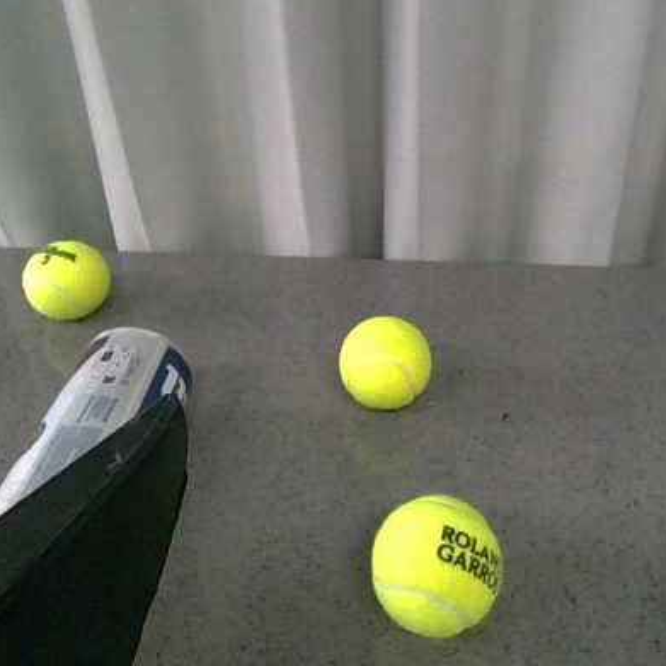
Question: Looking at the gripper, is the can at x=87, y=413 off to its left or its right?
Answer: left

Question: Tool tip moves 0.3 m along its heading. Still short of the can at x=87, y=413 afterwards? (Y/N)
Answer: N

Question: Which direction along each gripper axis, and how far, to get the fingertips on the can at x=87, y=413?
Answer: 0.195 m to the left, 0.206 m down, 0.225 m forward

